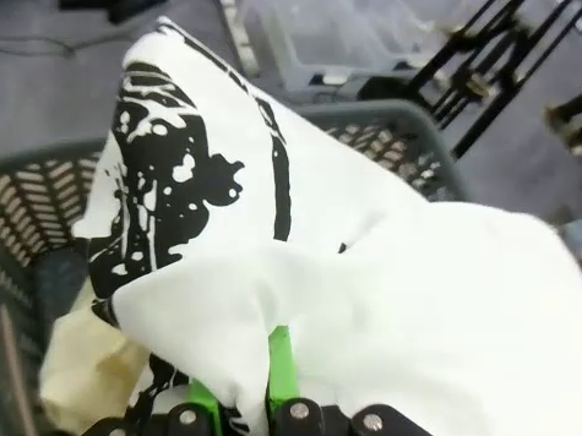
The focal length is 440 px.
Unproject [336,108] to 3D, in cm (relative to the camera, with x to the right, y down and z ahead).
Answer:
(3.0, -7.1, 28.3)

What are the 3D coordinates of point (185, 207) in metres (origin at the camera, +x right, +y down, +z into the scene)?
(-0.028, -0.003, 0.115)

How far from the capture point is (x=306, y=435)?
90 millimetres

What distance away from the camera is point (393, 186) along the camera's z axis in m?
0.194

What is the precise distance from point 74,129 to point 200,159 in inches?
54.54

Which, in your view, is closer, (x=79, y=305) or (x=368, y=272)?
(x=368, y=272)

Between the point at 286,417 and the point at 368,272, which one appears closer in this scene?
the point at 286,417

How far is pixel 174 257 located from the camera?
112 millimetres

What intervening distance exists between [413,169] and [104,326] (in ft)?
0.776

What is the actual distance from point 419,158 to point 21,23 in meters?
1.746

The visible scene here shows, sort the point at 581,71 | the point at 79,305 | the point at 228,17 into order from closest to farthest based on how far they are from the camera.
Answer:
the point at 79,305, the point at 228,17, the point at 581,71

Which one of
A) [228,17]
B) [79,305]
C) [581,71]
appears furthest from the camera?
[581,71]

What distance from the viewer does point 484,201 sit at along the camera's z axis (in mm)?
1756

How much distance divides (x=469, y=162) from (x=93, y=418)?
188.2 centimetres

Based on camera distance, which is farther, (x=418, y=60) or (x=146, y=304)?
(x=418, y=60)

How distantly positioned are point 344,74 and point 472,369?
1562 millimetres

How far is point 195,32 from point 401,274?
1707 mm

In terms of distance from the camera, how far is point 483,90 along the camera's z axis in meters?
0.940

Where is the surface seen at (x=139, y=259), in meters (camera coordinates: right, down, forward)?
(-0.041, 0.011, 0.115)

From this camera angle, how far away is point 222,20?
1714 millimetres

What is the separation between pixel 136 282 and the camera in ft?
0.354

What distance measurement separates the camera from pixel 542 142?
2.133 meters

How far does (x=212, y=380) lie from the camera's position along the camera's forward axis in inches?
4.26
